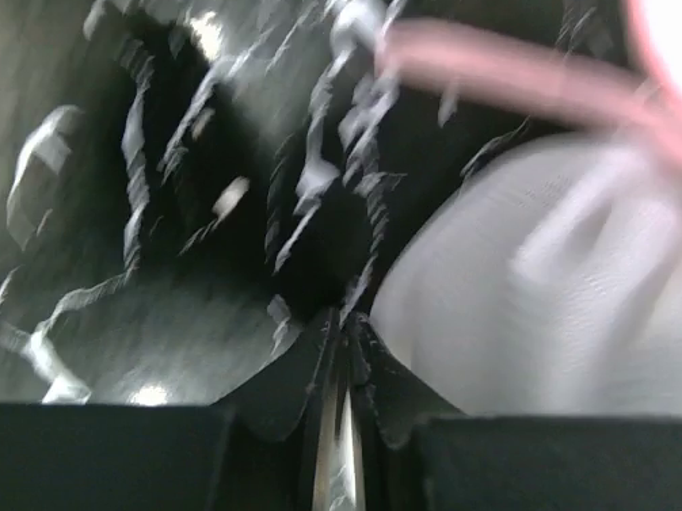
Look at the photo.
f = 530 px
**Question:** Please report the distance between the lens and the spot at pixel (438, 214).
**Answer:** It's about 149 millimetres away.

**Question:** Tell me how far into the scene the spot at pixel (503, 99) sits, measured from the camera.
**Answer:** The depth is 140 millimetres.

**Question:** How far is the spot at pixel (98, 159) located from the spot at pixel (227, 269)?
**Answer:** The distance is about 39 millimetres.

**Question:** quick q: the spot at pixel (614, 494) farther from cam than the spot at pixel (98, 159)?
**Answer:** no

